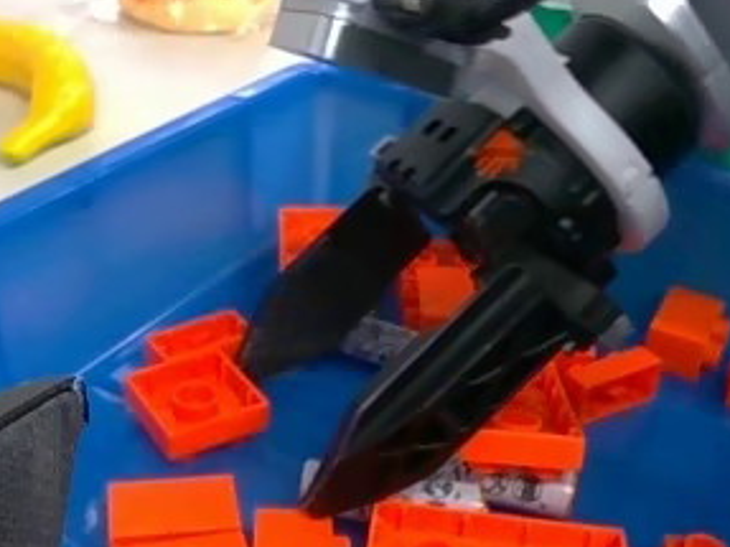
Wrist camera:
Is it the case that the point at <573, 39> lies farther from the camera than the point at <337, 357>? Reply YES or NO.
NO
Tell me how far into the scene the point at <560, 41> sits, measured from the camera.
24.9 centimeters
depth of the point at <609, 522>
25.6 centimeters
Tell me which of the point at <716, 538> and the point at <105, 270> sits nearer to the lens.
the point at <716, 538>
